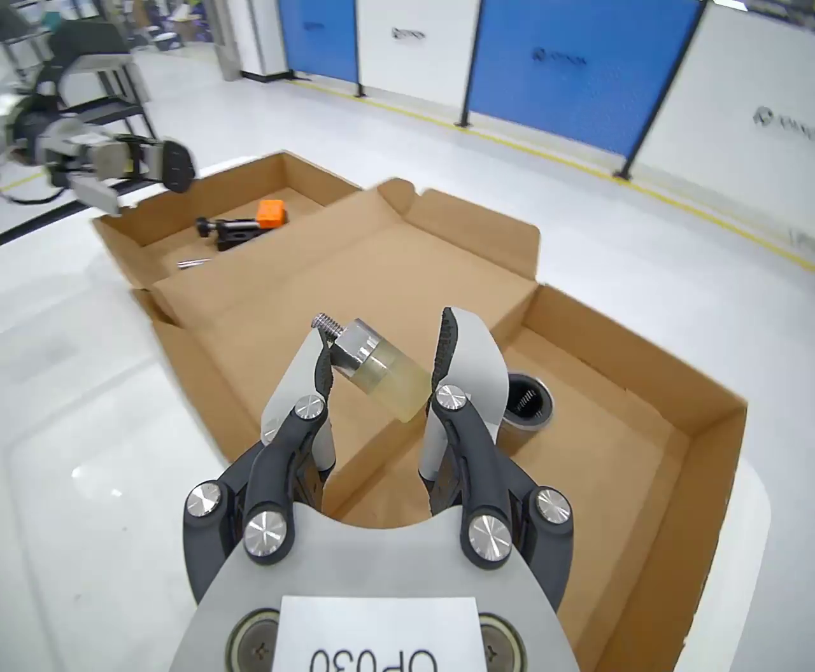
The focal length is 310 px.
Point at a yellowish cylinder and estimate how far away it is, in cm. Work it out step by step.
Position in the image: (388, 378)
Edges: (352, 382), (386, 339)
Size in the image = √((386 - 352)² + (382 - 339)²) = 55 px
Actual size ≈ 2.2 cm
Distance from the camera = focal length × actual size / size in the image = 310 × 2.2 / 55 = 12.4 cm
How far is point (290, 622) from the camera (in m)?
0.047
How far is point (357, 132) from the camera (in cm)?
267.1
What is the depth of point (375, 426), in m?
0.229
